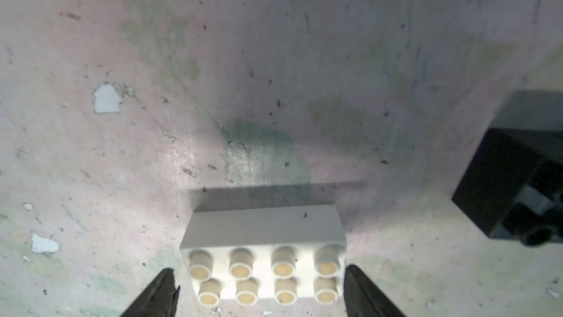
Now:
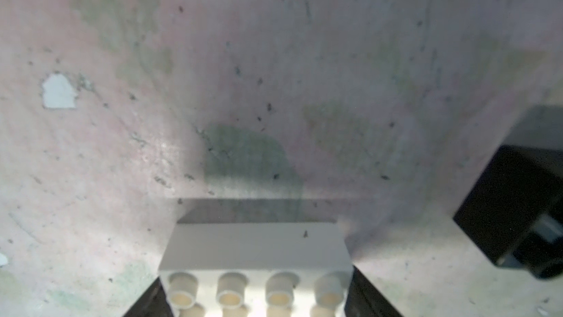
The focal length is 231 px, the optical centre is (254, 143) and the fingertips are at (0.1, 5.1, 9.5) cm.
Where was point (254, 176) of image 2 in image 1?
[268, 164]
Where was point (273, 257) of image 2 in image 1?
[277, 234]
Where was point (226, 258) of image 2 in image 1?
[238, 237]
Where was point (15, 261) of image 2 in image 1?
[65, 247]
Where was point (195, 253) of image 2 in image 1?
[212, 234]
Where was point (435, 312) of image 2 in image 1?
[445, 294]
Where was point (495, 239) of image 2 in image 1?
[488, 213]
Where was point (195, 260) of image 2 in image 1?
[212, 239]
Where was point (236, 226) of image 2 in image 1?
[251, 211]
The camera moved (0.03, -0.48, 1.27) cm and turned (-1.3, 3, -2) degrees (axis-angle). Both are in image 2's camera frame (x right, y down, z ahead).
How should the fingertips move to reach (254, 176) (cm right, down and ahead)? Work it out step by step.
Same point in image 1: (268, 164)
Lens distortion: small
Without the rotation = (268, 164) rotated by (1.3, -3, 2) degrees = (255, 159)
Parallax in y = 159 - 176 = -17 px
Pixels from centre = 159 - 143 = 16 px
Depth = (focal length × move down - pixels from centre × move ahead) / parallax = (231 × (-0.48) - 16 × 1.27) / (-17) = (-110.88 - 20.32) / (-17) = -131.2 / (-17) = 7.7 cm
Right of the camera = (x - centre x) × depth / focal length = (254 - 254) × 7.7 / 231 = 0.0 cm
Down from the camera = (y - centre y) × depth / focal length = (176 - 143) × 7.7 / 231 = 1.1 cm
From the fingertips = (right, down, depth) - fingertips = (0.0, 1.1, 7.7) - (0.1, 5.1, 9.5) = (-0.1, -4.0, -1.8) cm
Would the fingertips close on that exact spot? no
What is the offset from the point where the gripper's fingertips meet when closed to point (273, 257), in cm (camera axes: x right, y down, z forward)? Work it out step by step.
Same point in image 1: (277, 234)
Lens distortion: small
Without the rotation = (277, 234) rotated by (1.3, -3, 2) degrees = (262, 228)
Parallax in y = 228 - 257 = -29 px
Pixels from centre = 228 - 143 = 85 px
Depth = (focal length × move down - pixels from centre × move ahead) / parallax = (231 × (-0.48) - 85 × 1.27) / (-29) = (-110.88 - 107.95) / (-29) = -218.83 / (-29) = 7.5 cm
Right of the camera ≈ 0.6 cm
Down from the camera ≈ 3.5 cm
From the fingertips = (right, down, depth) - fingertips = (0.6, 3.5, 7.5) - (0.1, 5.1, 9.5) = (0.5, -1.6, -2.0) cm
Would the fingertips close on that exact spot? no
